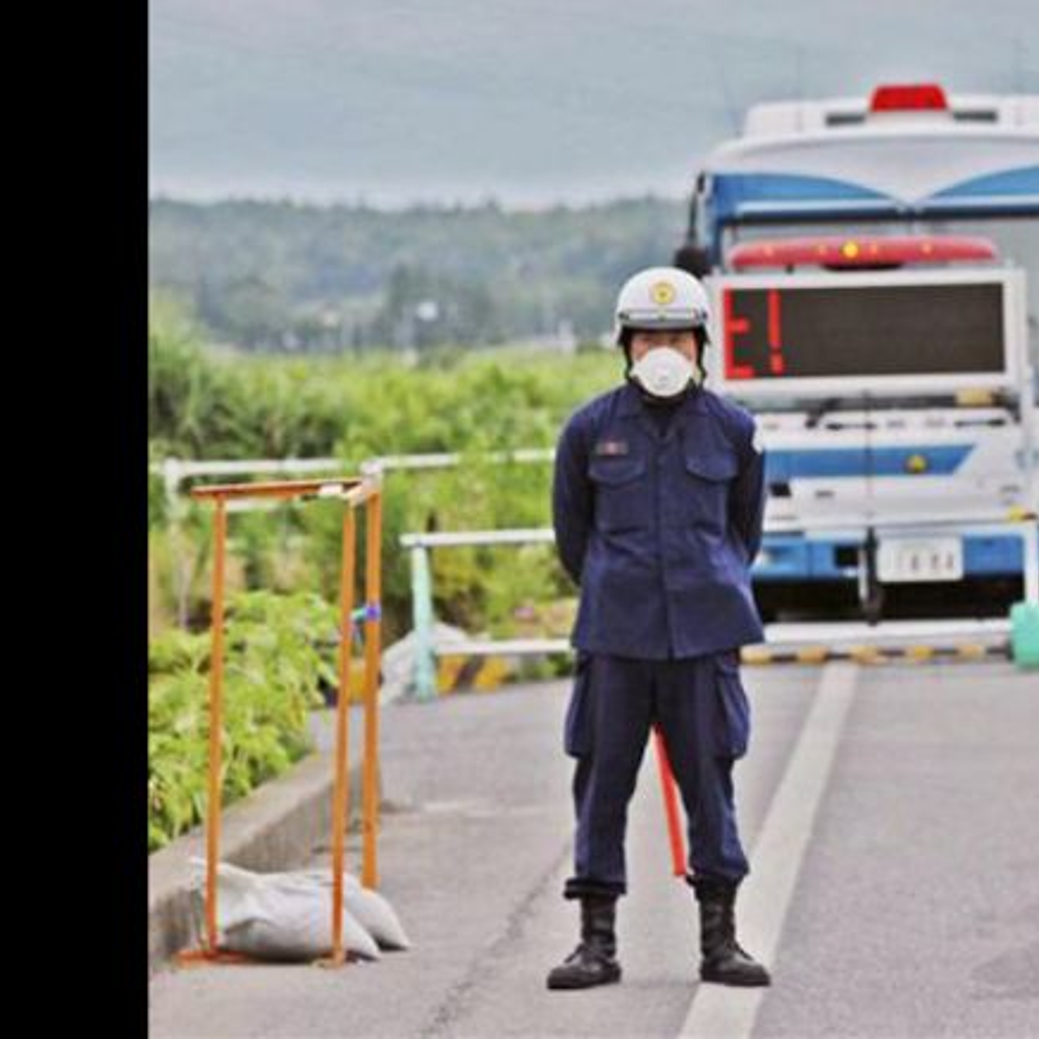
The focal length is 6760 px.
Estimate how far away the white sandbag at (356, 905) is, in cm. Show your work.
Opposite edges: (310, 869), (407, 949)
Actual span ~ 35.8 cm
Span in pixels = sqrt((407 - 310)**2 + (949 - 869)**2) = 126 px
Depth = focal length * actual span / span in pixels = 6760 * 35.8 / 126 = 1920.7 cm
